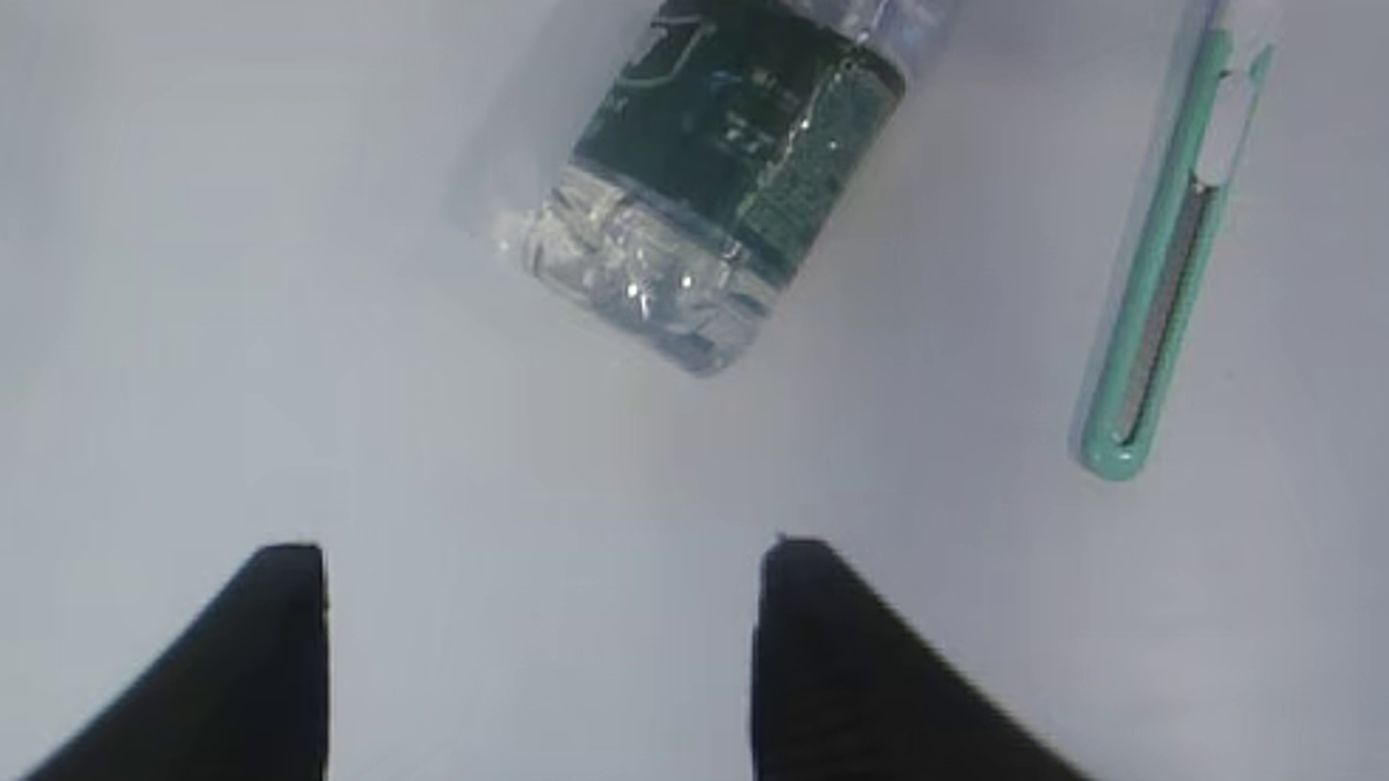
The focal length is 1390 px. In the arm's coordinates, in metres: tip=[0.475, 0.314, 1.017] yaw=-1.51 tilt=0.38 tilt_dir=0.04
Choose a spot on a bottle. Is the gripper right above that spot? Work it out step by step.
Bottle: pixel (714, 165)
Spot straight below the gripper: (520, 408)
Gap right in the picture ≈ 0.041 m
Gap up in the picture ≈ 0.059 m
Picture right, in the arm's axes = (cos(yaw), sin(yaw)) = (cos(-1.51), sin(-1.51)) = (0.061, -0.998)
Picture up, in the arm's axes = (-sin(yaw), cos(yaw)) = (0.998, 0.061)
Move = gap right × picture right + gap up × picture up = 0.041 × (0.061, -0.998) + 0.059 × (0.998, 0.061) = (0.061, -0.037) m
Target = tip + move = (0.475, 0.314) + (0.061, -0.037) = (0.536, 0.277) m
Distance to move = √(0.061² + (-0.037)²) = 0.071 m
Lined up (within 0.02 m)? 0.071 ≥ 0.02, so no
